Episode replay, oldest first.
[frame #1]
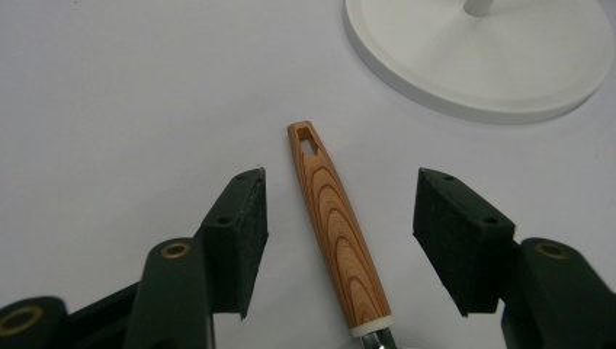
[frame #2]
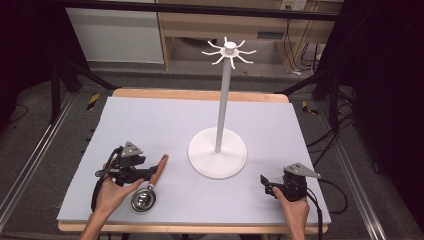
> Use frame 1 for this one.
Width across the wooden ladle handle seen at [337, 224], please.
2.1 cm
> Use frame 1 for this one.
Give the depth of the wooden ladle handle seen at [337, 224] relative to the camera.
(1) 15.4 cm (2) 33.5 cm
(1)
